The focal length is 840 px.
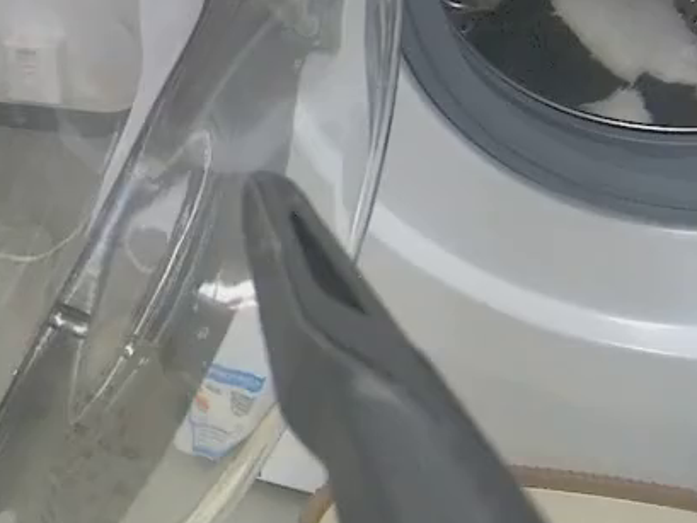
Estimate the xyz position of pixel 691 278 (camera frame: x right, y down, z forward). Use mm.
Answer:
(188, 7, 557)

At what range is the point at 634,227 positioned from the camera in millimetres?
544

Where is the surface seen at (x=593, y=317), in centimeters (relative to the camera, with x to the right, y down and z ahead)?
(14.1, 3.1, 57.8)

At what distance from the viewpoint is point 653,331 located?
0.57 metres

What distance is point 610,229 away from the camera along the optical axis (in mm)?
547

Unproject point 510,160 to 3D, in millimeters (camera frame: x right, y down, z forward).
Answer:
(90, -60, 528)

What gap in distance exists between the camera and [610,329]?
576 millimetres

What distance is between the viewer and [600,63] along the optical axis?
0.68m

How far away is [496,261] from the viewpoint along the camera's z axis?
570 millimetres

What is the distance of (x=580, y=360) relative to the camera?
583 millimetres

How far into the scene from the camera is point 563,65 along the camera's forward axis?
2.245ft

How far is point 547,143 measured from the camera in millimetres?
526
